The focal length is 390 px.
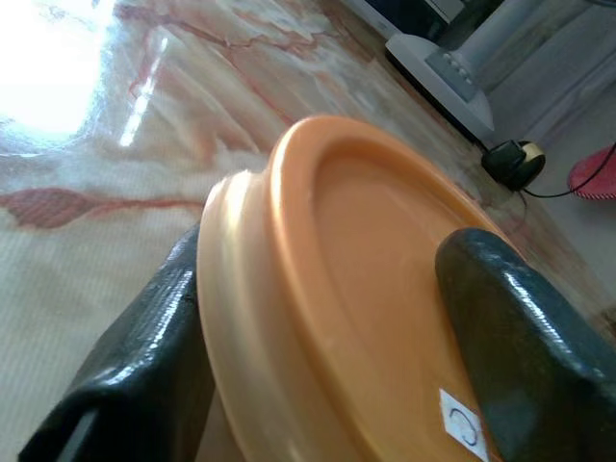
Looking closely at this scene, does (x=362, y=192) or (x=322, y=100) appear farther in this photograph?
(x=322, y=100)

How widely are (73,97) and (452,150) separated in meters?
0.452

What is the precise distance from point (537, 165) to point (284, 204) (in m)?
0.632

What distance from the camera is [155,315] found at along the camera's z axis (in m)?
0.062

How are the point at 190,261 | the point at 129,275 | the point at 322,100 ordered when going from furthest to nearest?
the point at 322,100, the point at 129,275, the point at 190,261

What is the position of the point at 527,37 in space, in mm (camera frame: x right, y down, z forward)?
(473, -420, 845)

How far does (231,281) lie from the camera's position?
63mm

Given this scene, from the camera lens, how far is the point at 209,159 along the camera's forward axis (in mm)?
158

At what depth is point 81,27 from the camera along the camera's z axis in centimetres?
16.1

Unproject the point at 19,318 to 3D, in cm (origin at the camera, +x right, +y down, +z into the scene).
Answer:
(-6.2, 1.9, 8.2)

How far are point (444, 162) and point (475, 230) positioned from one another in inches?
13.57

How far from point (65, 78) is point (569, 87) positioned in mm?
901

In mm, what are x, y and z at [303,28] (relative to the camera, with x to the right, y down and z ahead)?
(-8, -206, 398)

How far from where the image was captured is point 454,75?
617mm

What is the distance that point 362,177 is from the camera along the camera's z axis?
0.120m

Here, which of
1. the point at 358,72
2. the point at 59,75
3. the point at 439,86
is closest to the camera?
the point at 59,75

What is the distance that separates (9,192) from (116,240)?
0.028 meters

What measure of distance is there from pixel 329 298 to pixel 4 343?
67 mm

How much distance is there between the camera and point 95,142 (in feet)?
0.414

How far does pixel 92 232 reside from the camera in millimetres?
105

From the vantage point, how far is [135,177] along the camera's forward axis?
5.02 inches

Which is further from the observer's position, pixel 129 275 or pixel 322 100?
pixel 322 100
